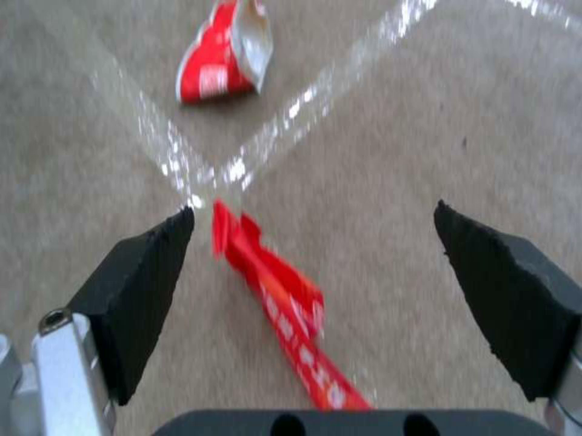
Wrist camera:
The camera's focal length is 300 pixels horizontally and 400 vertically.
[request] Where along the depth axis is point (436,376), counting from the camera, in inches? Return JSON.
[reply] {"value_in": 10.4}
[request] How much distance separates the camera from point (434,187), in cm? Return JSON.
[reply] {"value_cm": 34.9}
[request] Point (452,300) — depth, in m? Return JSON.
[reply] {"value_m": 0.294}
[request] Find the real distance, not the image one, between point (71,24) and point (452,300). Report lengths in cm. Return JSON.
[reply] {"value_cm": 57.8}
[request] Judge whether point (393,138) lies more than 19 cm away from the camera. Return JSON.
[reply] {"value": true}
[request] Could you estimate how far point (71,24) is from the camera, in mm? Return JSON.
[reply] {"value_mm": 436}
